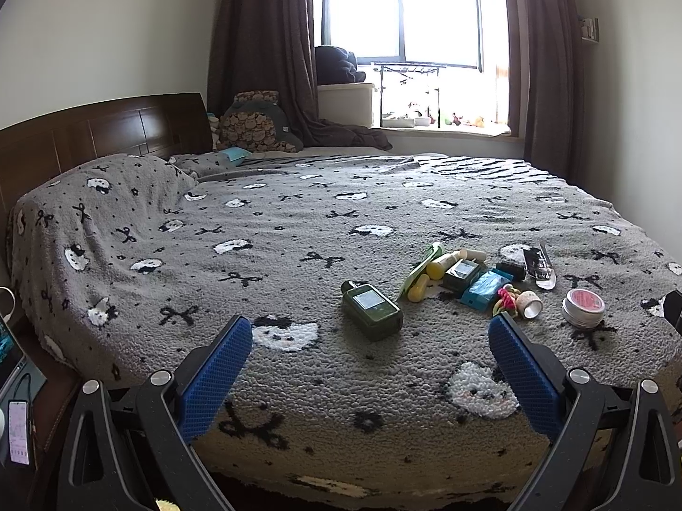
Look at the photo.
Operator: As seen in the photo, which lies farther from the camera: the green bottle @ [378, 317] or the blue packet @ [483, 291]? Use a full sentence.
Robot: From the camera's viewpoint, the farther of the green bottle @ [378, 317] and the blue packet @ [483, 291] is the blue packet.
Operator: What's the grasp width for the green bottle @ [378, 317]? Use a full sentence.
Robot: The real width of the green bottle @ [378, 317] is roughly 49 mm.
